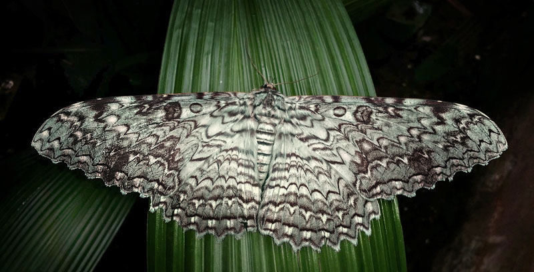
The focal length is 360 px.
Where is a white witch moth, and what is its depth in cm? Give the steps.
Location: (269, 157)
Endpoints: (32, 144), (496, 157)
Size in pixels = sqrt((496 - 32)^2 + (157 - 144)^2) = 464 px
Real size: about 23.4 cm
Depth = focal length * real size / size in pixels = 360 * 23.4 / 464 = 18.2 cm
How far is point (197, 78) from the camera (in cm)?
19.1
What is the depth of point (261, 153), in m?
0.189
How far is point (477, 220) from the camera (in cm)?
25.2
